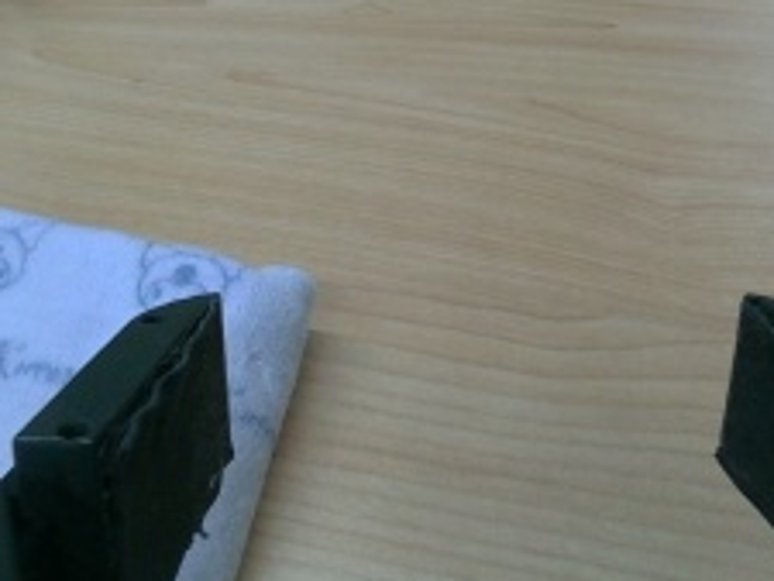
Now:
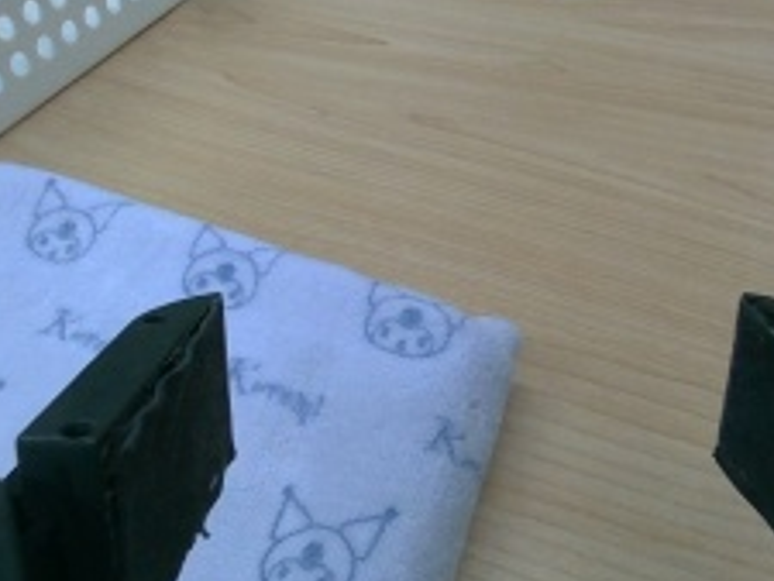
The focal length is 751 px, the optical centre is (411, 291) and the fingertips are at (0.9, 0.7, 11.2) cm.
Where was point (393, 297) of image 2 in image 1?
[167, 256]
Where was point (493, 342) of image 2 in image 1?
[276, 290]
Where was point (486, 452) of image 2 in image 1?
[274, 404]
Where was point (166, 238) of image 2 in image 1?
out of view
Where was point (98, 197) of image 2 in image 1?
out of view
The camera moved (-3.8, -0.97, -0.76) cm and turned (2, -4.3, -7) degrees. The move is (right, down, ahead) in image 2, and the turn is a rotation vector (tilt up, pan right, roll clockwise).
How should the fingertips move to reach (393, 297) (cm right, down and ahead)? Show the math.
In image 1: (167, 256)
Lens distortion: small
Without the rotation = (167, 256) rotated by (-2, 4.3, 7) degrees = (232, 257)
Disparity in x = 232 − 393 = -161 px
Pixels from centre = 232 − 411 = -179 px
Depth = (focal length × move right − pixels from centre × move ahead) ÷ disparity = (751 × (-3.8) − (-179) × (-0.76)) ÷ (-161) = (-2853.8 − 136.04) ÷ (-161) = -2989.84 ÷ (-161) = 18.6 cm
Right of the camera = (x − centre x) × depth ÷ focal length = (393 − 411) × 18.6 ÷ 751 = -0.4 cm
Down from the camera = (y − centre y) × depth ÷ focal length = (297 − 291) × 18.6 ÷ 751 = 0.1 cm
From the fingertips = (right, down, depth) − fingertips = (-0.4, 0.1, 18.6) − (0.9, 0.7, 11.2) = (-1.3, -0.6, 7.4) cm
Between the fingers? no
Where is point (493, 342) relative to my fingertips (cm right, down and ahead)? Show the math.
In image 1: (276, 290)
Lens distortion: small
Without the rotation = (276, 290) rotated by (-2, 4.3, 7) degrees = (333, 303)
Disparity in x = 333 − 493 = -160 px
Pixels from centre = 333 − 411 = -78 px
Depth = (focal length × move right − pixels from centre × move ahead) ÷ disparity = (751 × (-3.8) − (-78) × (-0.76)) ÷ (-160) = (-2853.8 − 59.28) ÷ (-160) = -2913.08 ÷ (-160) = 18.2 cm
Right of the camera = (x − centre x) × depth ÷ focal length = (493 − 411) × 18.2 ÷ 751 = 2.0 cm
Down from the camera = (y − centre y) × depth ÷ focal length = (342 − 291) × 18.2 ÷ 751 = 1.2 cm
From the fingertips = (right, down, depth) − fingertips = (2.0, 1.2, 18.2) − (0.9, 0.7, 11.2) = (1.1, 0.5, 7.0) cm
Between the fingers? no
